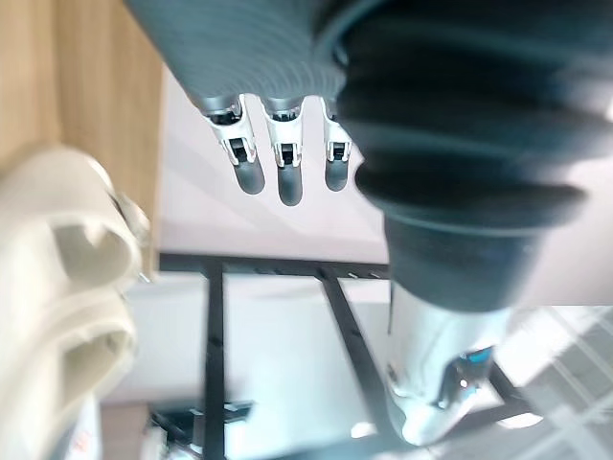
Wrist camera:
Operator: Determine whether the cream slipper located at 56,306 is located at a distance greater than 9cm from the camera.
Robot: yes
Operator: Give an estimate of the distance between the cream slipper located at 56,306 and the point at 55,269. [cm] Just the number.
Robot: 2.6
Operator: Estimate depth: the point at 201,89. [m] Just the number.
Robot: 0.085
